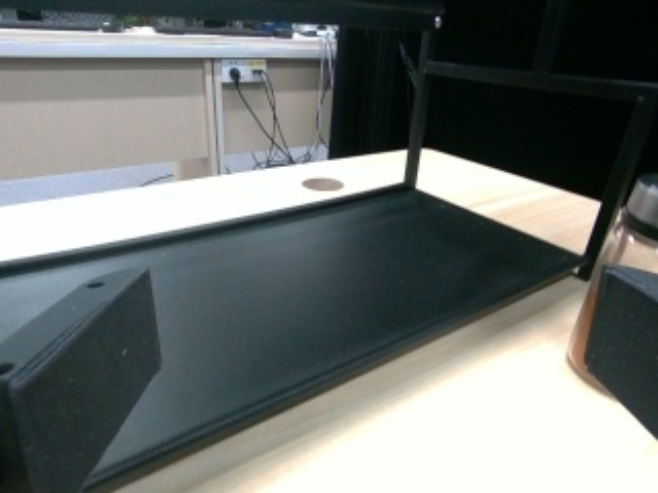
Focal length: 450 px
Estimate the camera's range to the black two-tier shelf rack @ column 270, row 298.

26.6 cm

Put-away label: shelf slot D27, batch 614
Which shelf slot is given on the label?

The shelf slot is D27.

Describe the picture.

A gripper's two black fingers are in front of an empty black metal rack on a light table, with a bottle on the right and another desk with cables behind.

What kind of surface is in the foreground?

It is a light wood-coloured tabletop.

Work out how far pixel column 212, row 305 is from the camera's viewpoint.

25.8 cm

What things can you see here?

Black metal rack, clear bottle, desks, power outlet, cables, gripper fingers

